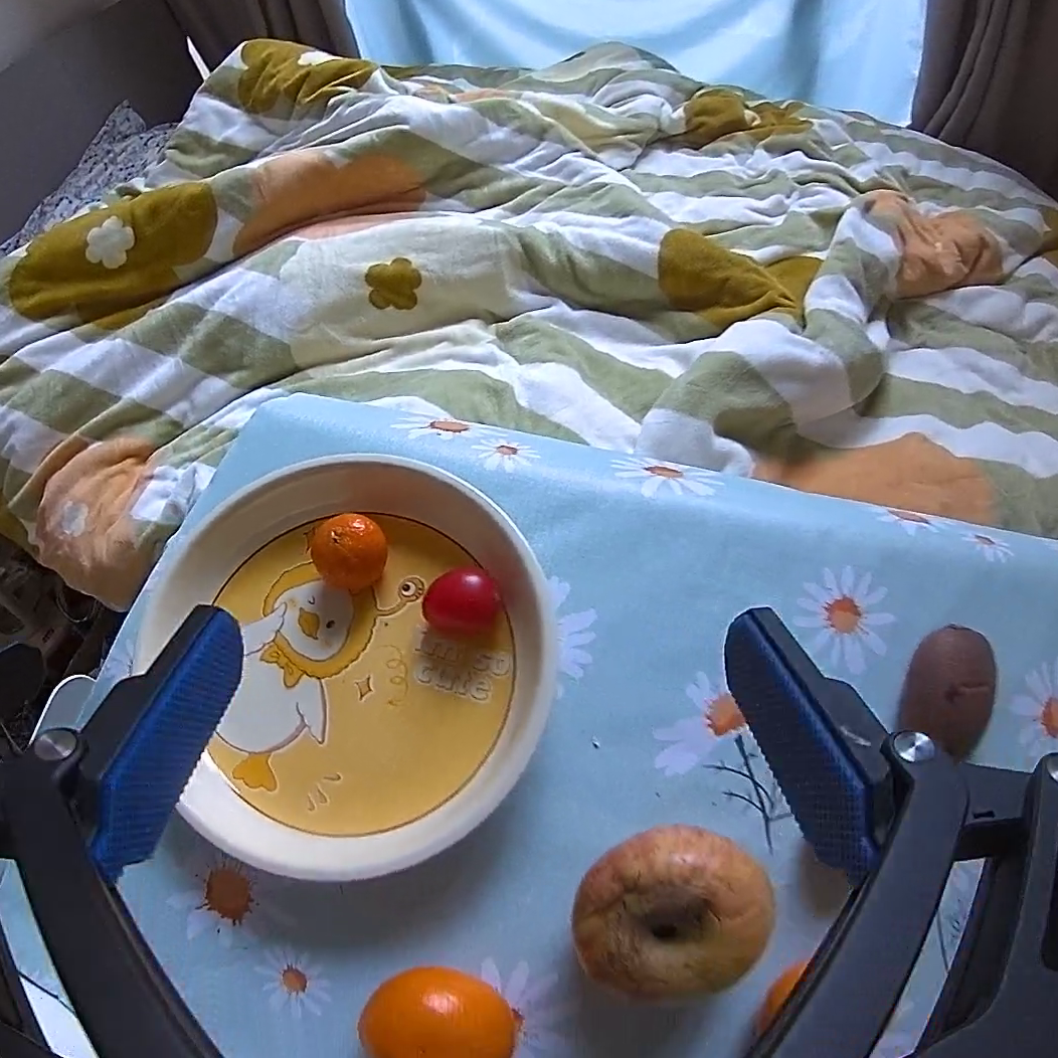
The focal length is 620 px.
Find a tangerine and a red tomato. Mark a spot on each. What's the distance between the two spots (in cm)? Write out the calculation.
Tangerine: at (345, 546), depth: about 27.6 cm
Red tomato: at (463, 600), depth: about 26.0 cm
Difference across the image: about 5.8 cm
Depth difference = 27.6 - 26.0 = 1.6 cm
Total distance = sqrt(difference across the image^2 + depth difference^2) = sqrt(5.8^2 + 1.6^2) = 6.0 cm
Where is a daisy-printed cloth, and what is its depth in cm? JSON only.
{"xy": [653, 555], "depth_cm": 29.0}
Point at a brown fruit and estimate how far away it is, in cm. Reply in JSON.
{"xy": [675, 909], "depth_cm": 14.8}
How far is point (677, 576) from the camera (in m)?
0.281
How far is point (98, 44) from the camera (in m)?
0.975
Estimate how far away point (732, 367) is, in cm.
47.7
